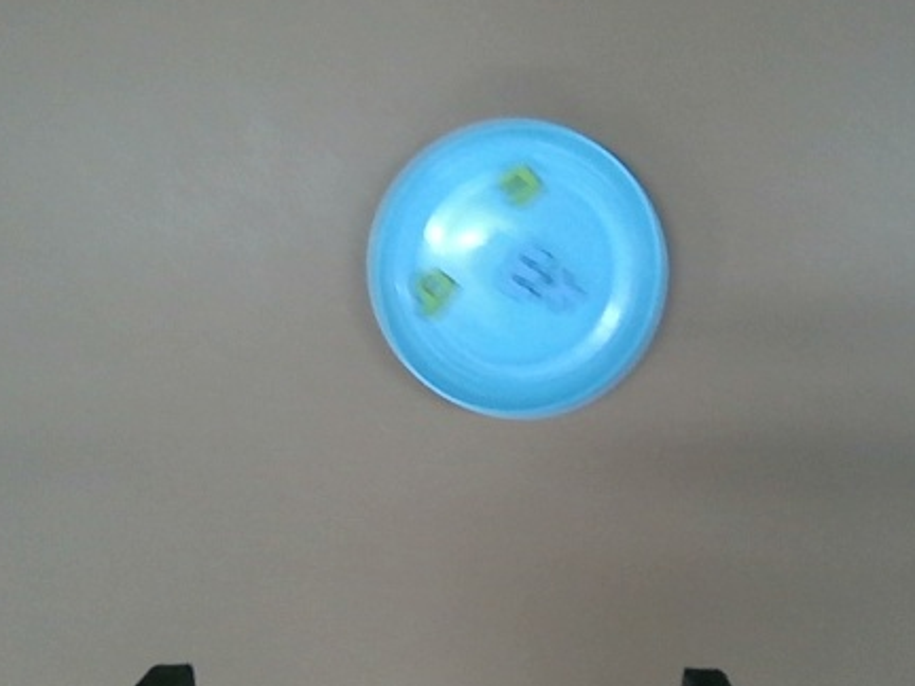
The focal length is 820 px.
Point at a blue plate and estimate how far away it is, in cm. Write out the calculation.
Pixel: (517, 248)
Opposite edges: (369, 268), (666, 268)
Apparent size = 666 - 369 = 297 px
Physical size ~ 20.2 cm
Distance = focal length * physical size / apparent size = 820 * 20.2 / 297 = 55.8 cm
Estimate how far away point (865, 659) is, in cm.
62.3
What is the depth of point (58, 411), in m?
0.617
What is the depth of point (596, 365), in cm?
57.6
